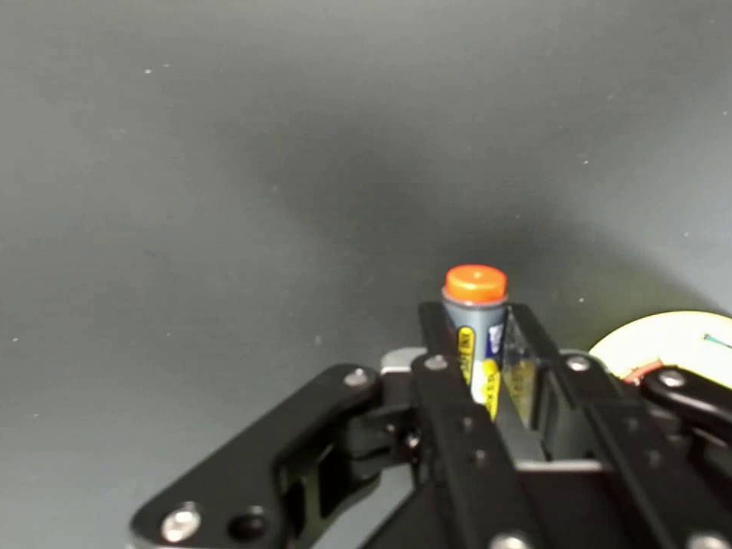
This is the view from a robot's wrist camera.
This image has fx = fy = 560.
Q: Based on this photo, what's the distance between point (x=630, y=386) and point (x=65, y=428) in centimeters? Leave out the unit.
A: 26.6
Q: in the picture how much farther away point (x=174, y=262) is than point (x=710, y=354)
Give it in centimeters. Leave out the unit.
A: 4.9
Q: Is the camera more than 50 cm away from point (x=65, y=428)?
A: No.
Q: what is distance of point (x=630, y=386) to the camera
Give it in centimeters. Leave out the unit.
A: 12.5
